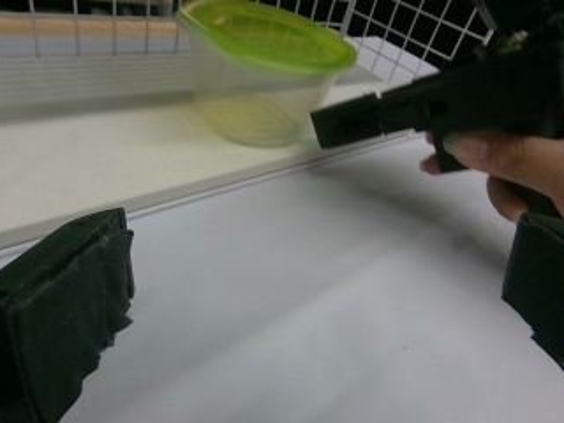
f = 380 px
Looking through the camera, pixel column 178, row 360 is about 14 centimetres away.
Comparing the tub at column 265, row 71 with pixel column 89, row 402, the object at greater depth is the tub at column 265, row 71.
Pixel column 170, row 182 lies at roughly 20 centimetres from the camera.
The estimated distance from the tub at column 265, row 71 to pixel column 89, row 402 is 17 centimetres.
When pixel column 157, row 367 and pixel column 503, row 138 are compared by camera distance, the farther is pixel column 503, row 138.
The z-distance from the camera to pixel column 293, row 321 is 17 centimetres.
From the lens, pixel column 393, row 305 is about 19 centimetres away.
